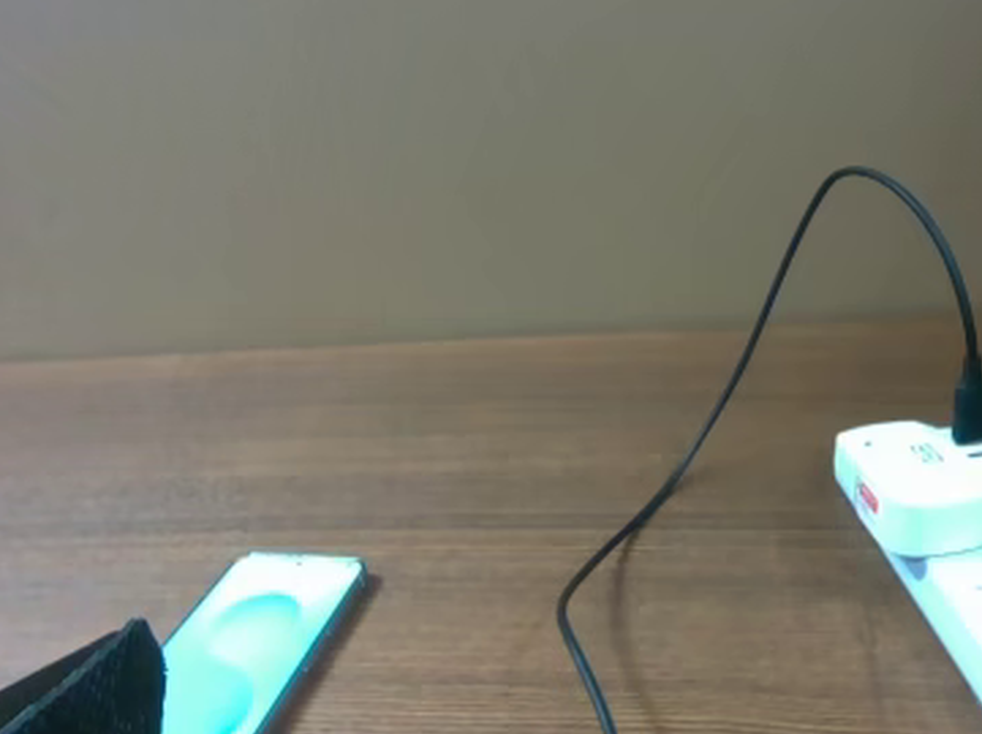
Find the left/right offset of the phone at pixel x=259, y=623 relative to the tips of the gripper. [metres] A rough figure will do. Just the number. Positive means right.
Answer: -0.14
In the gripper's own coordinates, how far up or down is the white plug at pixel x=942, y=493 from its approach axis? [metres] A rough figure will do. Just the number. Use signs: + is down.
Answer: 0.12
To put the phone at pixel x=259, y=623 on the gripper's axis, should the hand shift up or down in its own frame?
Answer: down
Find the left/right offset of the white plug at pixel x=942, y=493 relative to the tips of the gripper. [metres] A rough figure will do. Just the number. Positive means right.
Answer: 0.14
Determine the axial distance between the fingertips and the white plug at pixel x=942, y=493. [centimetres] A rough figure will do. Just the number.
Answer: 22
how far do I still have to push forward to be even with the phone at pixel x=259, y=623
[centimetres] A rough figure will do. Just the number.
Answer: 22
